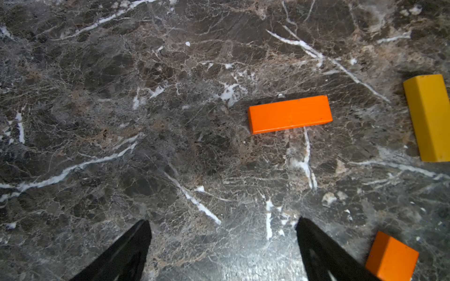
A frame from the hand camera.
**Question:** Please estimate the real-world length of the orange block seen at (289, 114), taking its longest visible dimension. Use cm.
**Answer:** 9.0 cm

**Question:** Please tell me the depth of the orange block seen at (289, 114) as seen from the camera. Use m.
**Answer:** 0.176 m

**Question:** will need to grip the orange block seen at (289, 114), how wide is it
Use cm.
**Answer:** 3.0 cm

